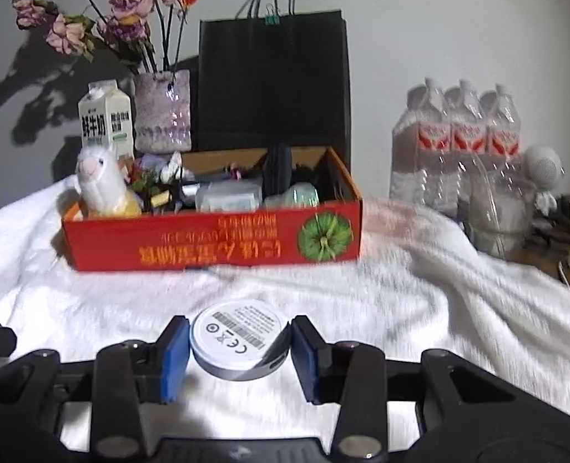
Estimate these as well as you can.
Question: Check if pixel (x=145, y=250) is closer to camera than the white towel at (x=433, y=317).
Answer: No.

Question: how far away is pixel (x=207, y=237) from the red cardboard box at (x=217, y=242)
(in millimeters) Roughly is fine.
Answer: Approx. 12 mm.

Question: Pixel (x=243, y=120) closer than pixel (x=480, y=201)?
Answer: No.

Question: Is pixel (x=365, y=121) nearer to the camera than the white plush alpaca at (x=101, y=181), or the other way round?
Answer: The white plush alpaca at (x=101, y=181).

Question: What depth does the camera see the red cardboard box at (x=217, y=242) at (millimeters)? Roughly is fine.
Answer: Approx. 415 mm.

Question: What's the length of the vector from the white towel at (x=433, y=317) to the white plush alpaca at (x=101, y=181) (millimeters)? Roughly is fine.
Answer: Approx. 353 mm.

